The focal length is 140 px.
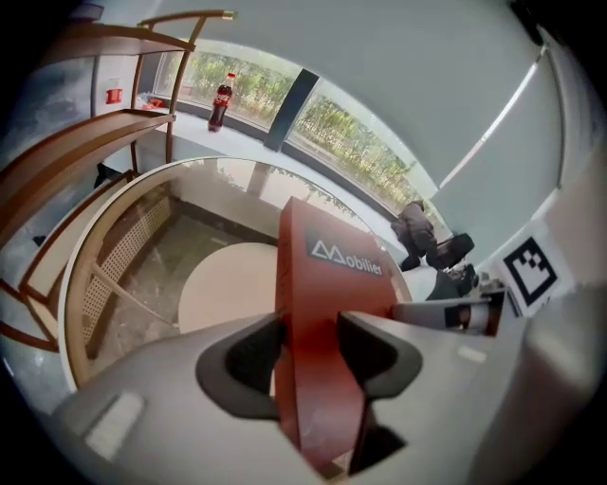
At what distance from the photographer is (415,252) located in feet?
2.38

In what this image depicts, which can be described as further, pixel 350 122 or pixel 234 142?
pixel 350 122

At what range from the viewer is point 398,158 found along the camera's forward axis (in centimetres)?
67.9

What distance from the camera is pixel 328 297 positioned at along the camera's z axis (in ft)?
0.37

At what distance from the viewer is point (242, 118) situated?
0.55 meters

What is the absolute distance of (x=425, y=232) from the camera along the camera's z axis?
2.209 feet

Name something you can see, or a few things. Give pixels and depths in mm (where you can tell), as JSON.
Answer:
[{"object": "book", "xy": [321, 303], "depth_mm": 107}, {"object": "cola bottle", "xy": [220, 102]}]

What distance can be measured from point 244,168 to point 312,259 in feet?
0.95

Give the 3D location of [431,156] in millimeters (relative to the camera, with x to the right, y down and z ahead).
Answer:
(588, -411, 499)

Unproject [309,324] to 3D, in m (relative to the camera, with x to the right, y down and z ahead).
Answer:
(0.001, 0.062, 0.098)

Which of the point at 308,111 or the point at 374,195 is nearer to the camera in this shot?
the point at 308,111

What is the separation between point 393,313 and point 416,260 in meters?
0.81

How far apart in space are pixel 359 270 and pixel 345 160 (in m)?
0.78

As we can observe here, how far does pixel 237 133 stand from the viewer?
1.739 ft

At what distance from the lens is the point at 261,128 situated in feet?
1.86

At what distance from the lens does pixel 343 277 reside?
0.416 feet

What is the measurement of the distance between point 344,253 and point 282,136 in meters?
0.64

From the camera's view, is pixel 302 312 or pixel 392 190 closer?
pixel 302 312
